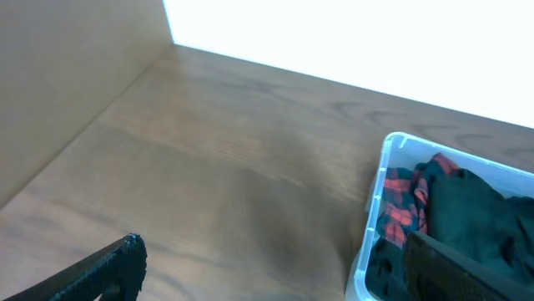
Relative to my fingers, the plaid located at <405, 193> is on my right.
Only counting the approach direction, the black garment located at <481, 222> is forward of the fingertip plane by 192 mm.
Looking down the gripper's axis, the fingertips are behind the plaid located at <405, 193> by 266 mm.
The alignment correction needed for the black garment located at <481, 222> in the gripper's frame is 267 mm to the right and 157 mm down.
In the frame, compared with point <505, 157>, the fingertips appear lower.
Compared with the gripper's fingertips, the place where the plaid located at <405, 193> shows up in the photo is higher.
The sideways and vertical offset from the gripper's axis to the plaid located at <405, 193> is 205 mm to the right and 164 mm down.
